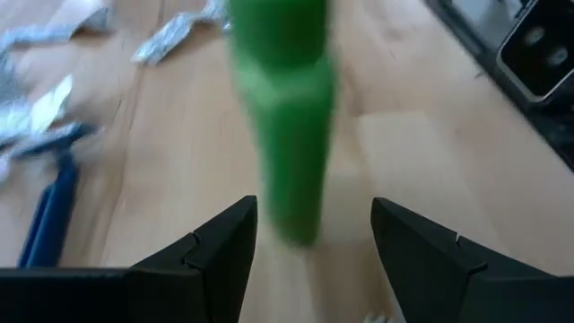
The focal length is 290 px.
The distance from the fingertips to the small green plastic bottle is six centimetres.
